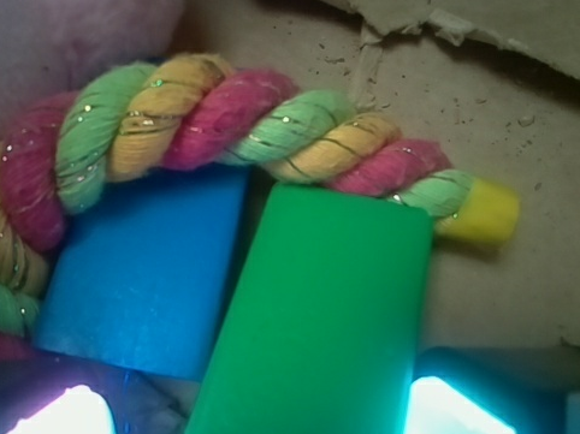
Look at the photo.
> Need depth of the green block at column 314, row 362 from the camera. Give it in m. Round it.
0.07 meters
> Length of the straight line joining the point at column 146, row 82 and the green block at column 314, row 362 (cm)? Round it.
6 centimeters
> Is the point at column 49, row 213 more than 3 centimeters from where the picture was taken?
Yes
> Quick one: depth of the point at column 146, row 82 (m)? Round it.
0.07 meters
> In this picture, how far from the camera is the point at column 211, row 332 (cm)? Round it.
7 centimeters
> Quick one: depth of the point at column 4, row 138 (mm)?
66 millimeters
